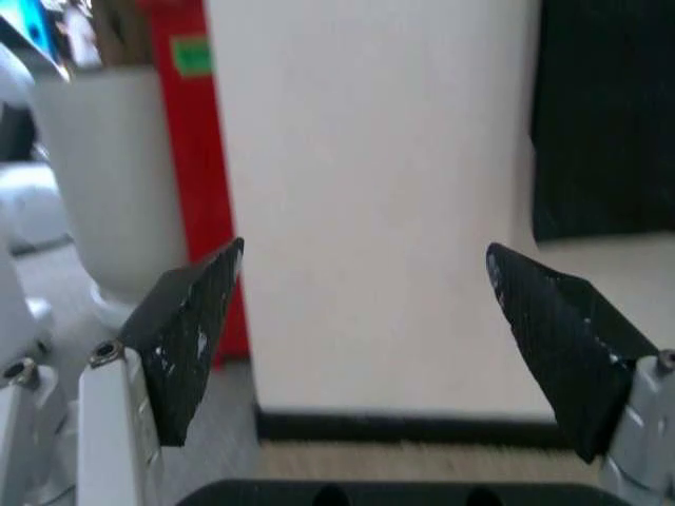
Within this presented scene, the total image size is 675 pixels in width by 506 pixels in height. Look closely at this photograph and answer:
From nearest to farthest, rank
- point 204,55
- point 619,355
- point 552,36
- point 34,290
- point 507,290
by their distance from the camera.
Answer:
1. point 619,355
2. point 507,290
3. point 552,36
4. point 204,55
5. point 34,290

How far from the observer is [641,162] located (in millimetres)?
385

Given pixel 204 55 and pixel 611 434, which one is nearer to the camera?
pixel 611 434

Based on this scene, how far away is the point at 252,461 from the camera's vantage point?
614 mm

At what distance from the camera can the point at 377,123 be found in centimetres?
45.9

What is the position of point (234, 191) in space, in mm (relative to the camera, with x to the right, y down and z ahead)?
(-151, -72, 511)

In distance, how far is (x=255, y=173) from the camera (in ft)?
1.640

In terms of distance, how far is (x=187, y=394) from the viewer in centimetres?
9.1

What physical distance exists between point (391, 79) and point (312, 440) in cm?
47.4

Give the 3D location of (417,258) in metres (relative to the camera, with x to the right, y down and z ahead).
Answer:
(0.121, 0.003, 0.509)

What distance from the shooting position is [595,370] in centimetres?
8.0

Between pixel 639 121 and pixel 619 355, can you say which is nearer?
pixel 619 355

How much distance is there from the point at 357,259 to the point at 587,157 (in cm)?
30.2

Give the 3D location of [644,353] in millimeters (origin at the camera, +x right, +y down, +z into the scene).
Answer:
(68, 16, 75)

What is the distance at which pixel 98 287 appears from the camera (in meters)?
0.867

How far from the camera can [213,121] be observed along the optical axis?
63.2 centimetres

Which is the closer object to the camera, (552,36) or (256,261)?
(552,36)

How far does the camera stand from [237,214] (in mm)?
521

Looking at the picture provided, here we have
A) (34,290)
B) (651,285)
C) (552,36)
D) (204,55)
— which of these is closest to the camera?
(552,36)

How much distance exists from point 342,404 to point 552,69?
476 mm

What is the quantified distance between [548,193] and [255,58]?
1.278 ft

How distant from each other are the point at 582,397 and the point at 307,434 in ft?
1.942

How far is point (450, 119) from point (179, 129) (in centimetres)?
49.3
